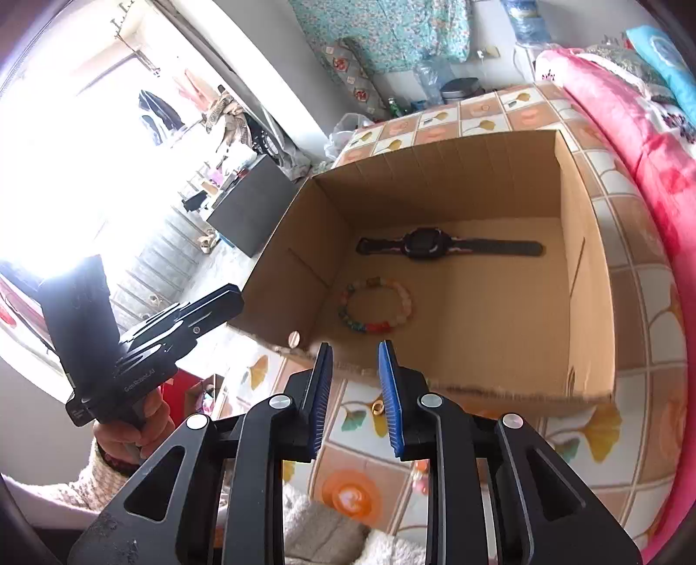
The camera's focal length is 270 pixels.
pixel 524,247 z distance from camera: 23.8 cm
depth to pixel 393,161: 27.1 cm
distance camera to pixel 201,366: 134.9 cm
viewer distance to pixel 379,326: 28.2 cm
